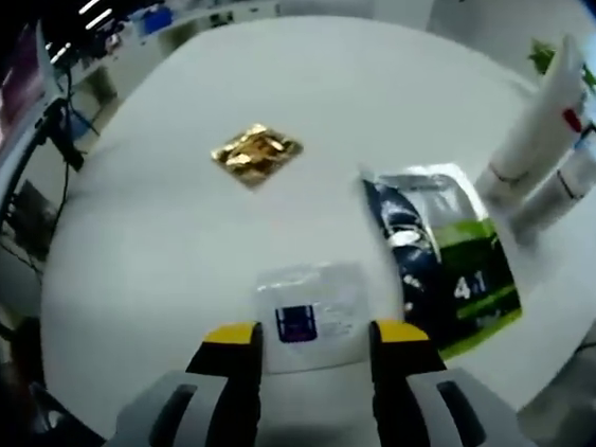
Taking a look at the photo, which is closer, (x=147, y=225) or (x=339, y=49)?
(x=147, y=225)

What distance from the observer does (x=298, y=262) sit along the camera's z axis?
146 mm

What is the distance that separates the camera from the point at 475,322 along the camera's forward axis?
111mm

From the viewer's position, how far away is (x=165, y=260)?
15.1cm

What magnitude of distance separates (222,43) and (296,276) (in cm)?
61.8

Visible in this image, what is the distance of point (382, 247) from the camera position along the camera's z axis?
14.6cm

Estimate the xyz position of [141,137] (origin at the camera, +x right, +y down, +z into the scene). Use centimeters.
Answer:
(-21.5, -11.8, 23.5)

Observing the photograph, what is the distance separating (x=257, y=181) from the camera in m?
0.18

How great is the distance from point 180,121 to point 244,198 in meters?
0.17

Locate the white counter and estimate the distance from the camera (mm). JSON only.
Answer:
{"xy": [160, 220], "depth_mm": 168}

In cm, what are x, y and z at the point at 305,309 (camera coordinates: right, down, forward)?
(0.4, 5.3, 13.1)

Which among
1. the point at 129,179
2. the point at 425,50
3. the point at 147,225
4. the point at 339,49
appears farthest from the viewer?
the point at 425,50

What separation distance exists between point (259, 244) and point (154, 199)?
119mm

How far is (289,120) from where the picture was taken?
0.22 metres

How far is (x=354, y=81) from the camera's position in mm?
267

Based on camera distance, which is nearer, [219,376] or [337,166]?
[219,376]

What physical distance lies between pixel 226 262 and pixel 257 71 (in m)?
0.31

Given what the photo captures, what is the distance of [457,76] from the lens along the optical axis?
321 millimetres
